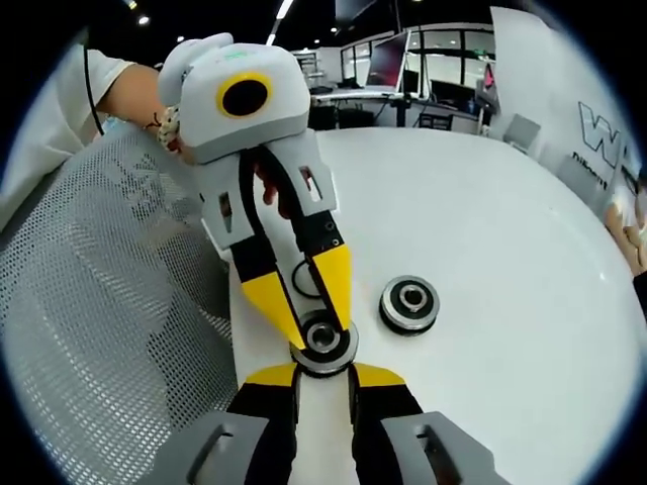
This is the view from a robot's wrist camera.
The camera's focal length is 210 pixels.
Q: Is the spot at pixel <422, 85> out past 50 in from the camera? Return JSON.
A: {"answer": true}
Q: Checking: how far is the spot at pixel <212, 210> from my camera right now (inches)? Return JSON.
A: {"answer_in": 4.4}
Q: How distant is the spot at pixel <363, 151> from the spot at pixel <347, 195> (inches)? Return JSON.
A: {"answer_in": 7.4}
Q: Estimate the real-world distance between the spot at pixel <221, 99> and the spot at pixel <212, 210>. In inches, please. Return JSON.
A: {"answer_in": 2.5}
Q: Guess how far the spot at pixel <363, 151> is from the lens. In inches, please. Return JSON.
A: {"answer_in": 15.2}
